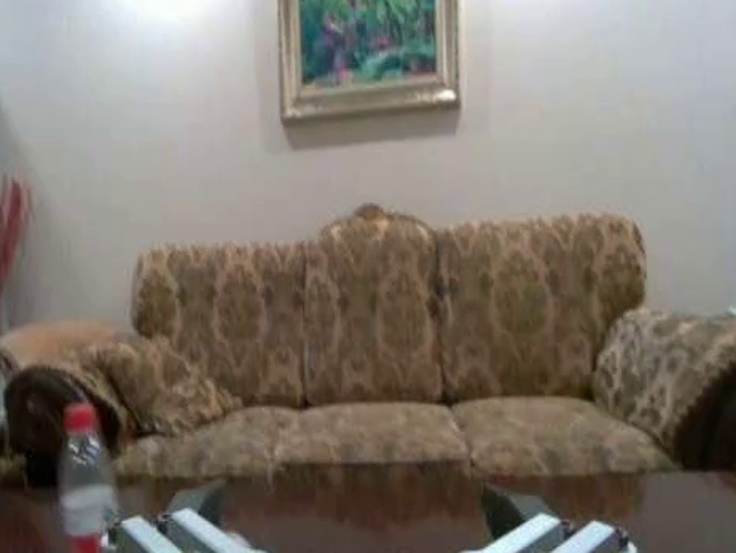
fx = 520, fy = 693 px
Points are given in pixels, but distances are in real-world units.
Straight-line distance, the spot at pixel 617,121 to the spot at pixel 410,345: 3.9 feet.
The depth of the spot at pixel 453,443 is 4.8 feet.
The distance between the lens and the spot at pixel 93,190 is 8.1 feet.
Checking the spot at pixel 617,121 against the spot at pixel 588,373, the one with less depth is the spot at pixel 588,373.
The estimated depth of the spot at pixel 16,365 from the camera is 6.1 feet.
Looking at the spot at pixel 547,187 and the spot at pixel 410,345, the camera sits closer to the spot at pixel 410,345.
